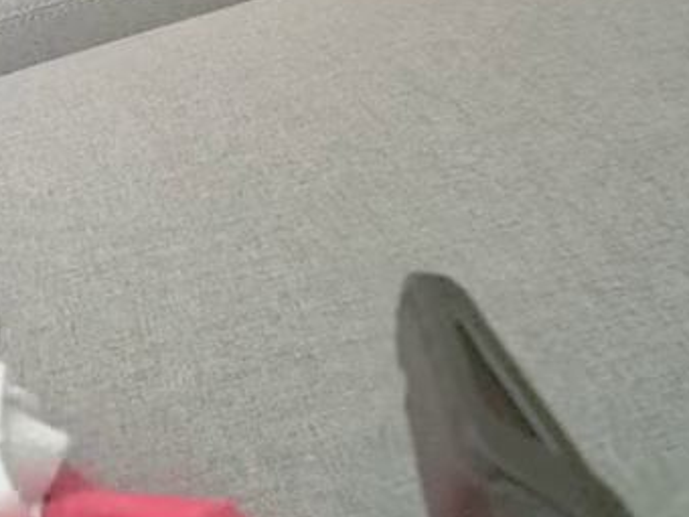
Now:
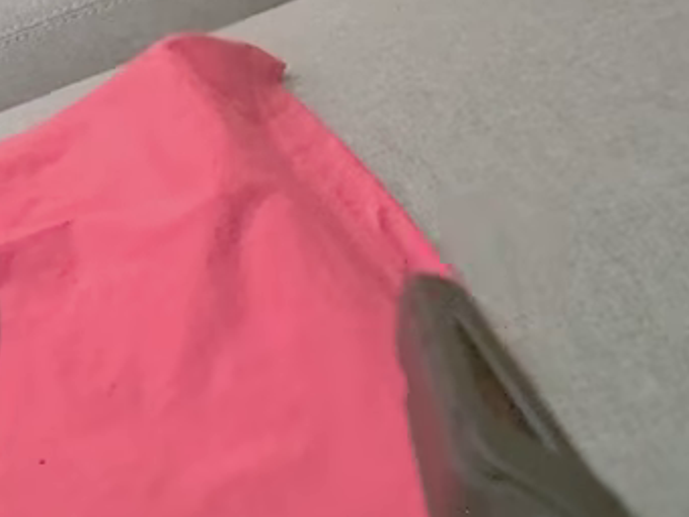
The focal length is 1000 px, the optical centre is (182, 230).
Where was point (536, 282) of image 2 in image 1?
[564, 199]
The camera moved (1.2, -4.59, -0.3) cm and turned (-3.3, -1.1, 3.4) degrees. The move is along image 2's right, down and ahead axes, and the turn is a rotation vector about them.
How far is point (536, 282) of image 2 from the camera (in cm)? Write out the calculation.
Match in image 1: (564, 199)
Lens distortion: small
Without the rotation = (564, 199) rotated by (3.3, 1.1, -3.4) degrees = (584, 117)
Parallax in y = 117 - 282 = -165 px
Pixels from centre = 117 - 230 = -113 px
Depth = (focal length * move down - pixels from centre * move ahead) / parallax = (1000 * (-4.59) - (-113) * (-0.3)) / (-165) = (-4590 - 33.9) / (-165) = -4623.9 / (-165) = 28.0 cm
